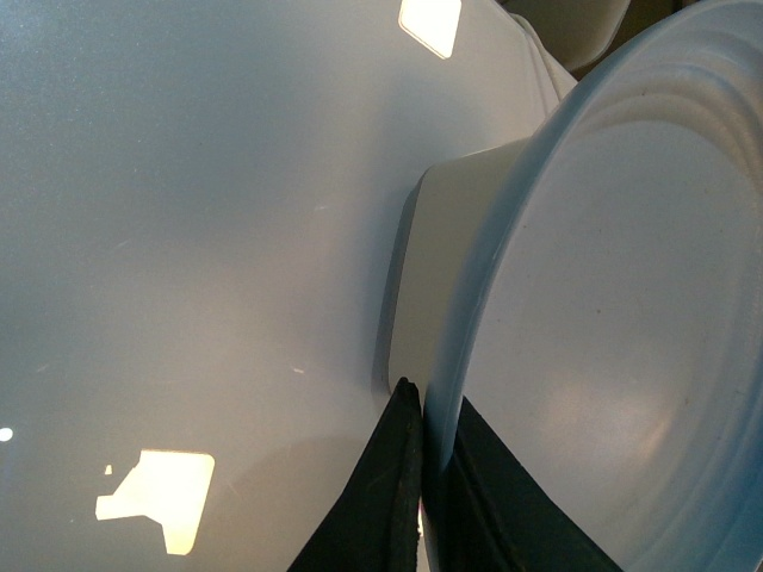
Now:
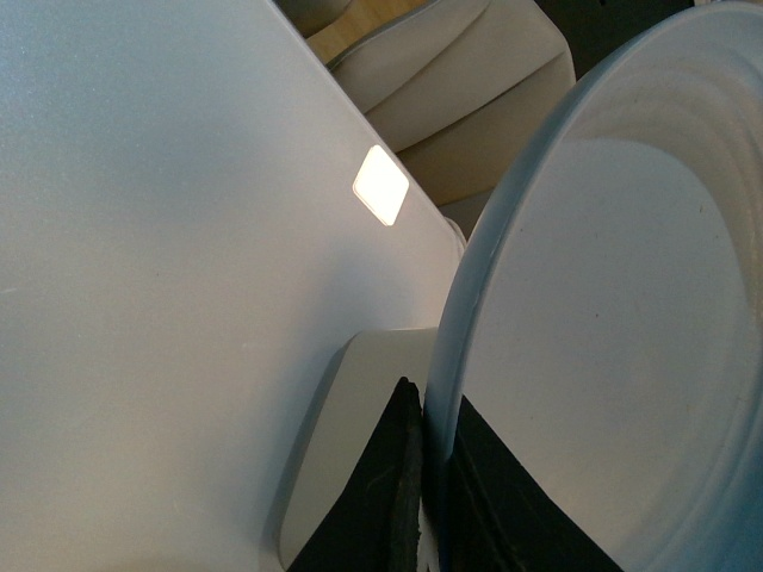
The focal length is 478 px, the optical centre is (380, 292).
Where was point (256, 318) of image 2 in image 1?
[318, 170]
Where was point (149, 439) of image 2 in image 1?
[244, 306]
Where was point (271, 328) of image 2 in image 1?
[336, 178]
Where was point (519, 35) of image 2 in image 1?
out of view
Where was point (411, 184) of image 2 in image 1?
out of view
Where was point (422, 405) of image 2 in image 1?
on the gripper
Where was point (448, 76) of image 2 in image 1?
out of view
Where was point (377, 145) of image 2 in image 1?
out of view
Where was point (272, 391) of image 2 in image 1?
[351, 243]
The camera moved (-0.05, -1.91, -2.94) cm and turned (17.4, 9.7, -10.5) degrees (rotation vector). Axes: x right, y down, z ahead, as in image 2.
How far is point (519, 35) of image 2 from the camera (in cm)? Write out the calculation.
In image 1: out of view, so can't triangulate
Estimated depth ≈ 63.1 cm
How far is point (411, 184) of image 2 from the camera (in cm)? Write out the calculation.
In image 1: out of view, so can't triangulate
Estimated depth ≈ 66.7 cm
